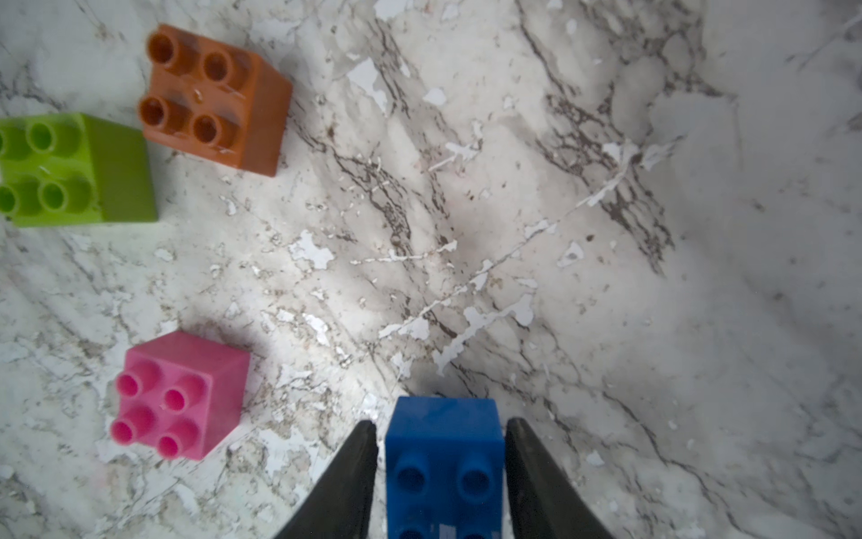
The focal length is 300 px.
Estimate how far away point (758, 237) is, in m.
0.104
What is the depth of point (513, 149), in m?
0.105
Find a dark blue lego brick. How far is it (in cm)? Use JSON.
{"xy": [444, 435], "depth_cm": 8.1}
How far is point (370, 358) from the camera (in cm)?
11.7
